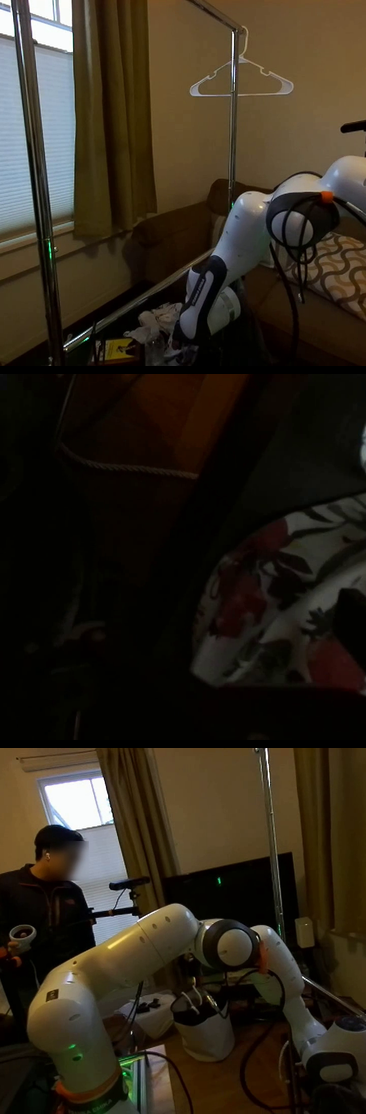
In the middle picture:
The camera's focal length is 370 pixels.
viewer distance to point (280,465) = 22.5 cm
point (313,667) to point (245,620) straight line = 4.8 cm
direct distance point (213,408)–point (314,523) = 45.0 cm
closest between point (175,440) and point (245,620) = Point (245,620)
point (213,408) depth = 63.0 cm
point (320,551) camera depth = 24.2 cm
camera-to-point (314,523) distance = 24.4 cm
